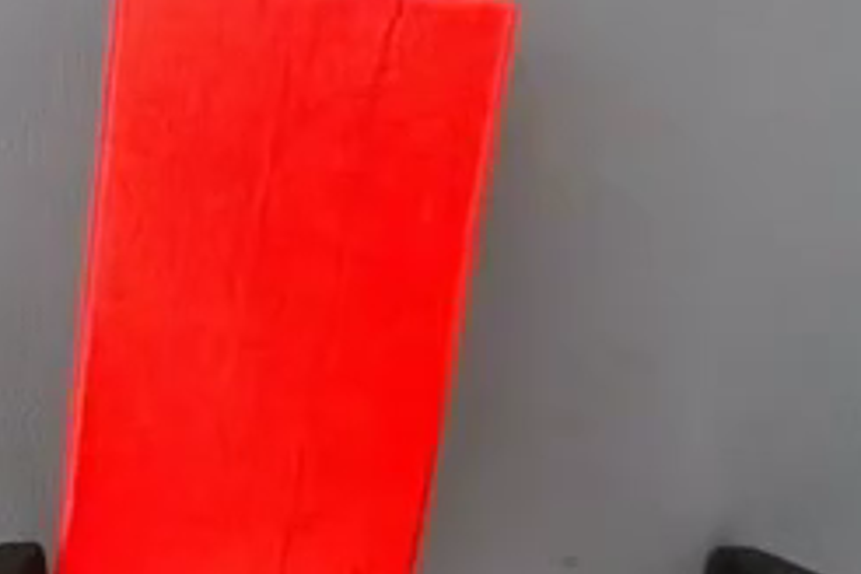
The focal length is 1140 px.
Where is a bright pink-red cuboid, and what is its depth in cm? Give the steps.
Pixel: (278, 330)
Edge pixels: (83, 307), (453, 363)
Apparent size = √((453 − 83)² + (363 − 307)²) = 374 px
Real size ≈ 2.8 cm
Distance from the camera = focal length × real size / apparent size = 1140 × 2.8 / 374 = 8.5 cm
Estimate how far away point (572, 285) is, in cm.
10.0
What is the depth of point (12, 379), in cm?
10.6
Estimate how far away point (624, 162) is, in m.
0.10
